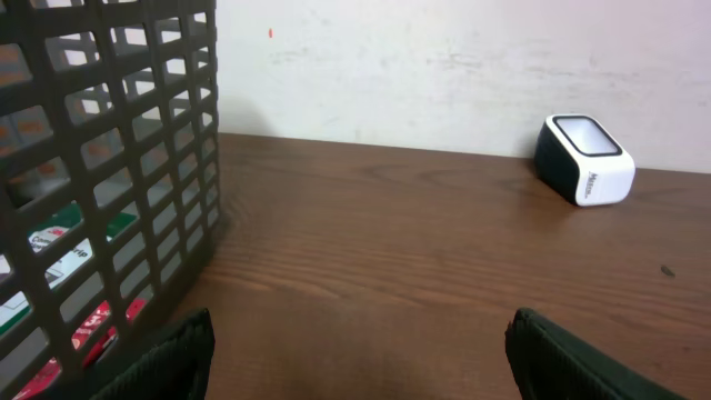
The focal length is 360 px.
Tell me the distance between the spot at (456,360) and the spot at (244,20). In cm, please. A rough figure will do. 53
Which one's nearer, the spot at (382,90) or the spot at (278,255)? spot at (278,255)
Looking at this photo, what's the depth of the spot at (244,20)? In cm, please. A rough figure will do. 54
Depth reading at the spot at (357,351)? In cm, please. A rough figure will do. 28
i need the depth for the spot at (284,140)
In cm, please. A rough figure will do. 62
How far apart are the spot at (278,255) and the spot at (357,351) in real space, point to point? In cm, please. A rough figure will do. 14
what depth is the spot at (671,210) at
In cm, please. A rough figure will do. 48
